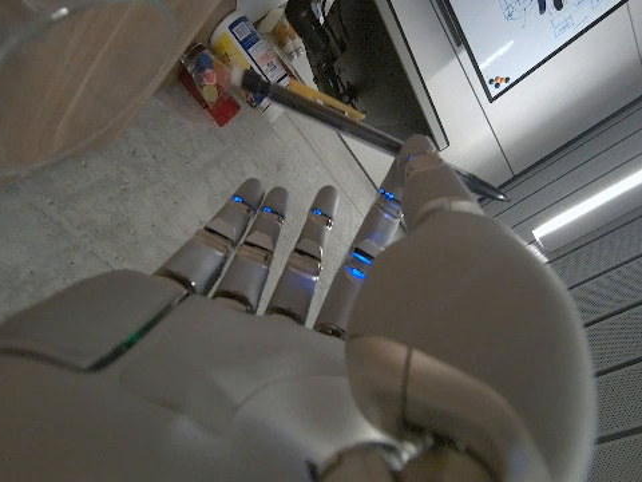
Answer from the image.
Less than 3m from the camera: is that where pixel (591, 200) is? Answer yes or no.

yes

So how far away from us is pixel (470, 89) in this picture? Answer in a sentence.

I'd say 1.92m.

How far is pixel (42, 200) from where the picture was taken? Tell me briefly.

Around 0.41m.

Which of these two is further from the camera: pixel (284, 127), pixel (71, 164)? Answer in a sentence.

Pixel (284, 127) is the more distant one.

